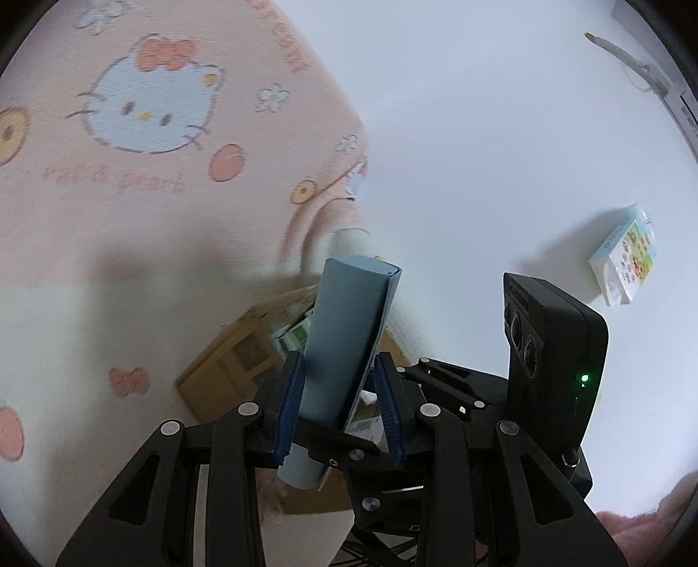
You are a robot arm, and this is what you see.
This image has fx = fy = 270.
The actual distance between the surface at <538, 157> and the surface at <335, 223> is close to 0.523 meters.
Along the camera's viewing axis, the surface at <335, 223> is 0.540 meters out.
By my estimate, the surface at <234, 257> is 0.467 meters from the camera.
The distance between the lens and the surface at <337, 271> is 0.111 meters.
Of the surface at <223, 125> and the surface at <538, 157>, the one with the larger depth is the surface at <538, 157>.
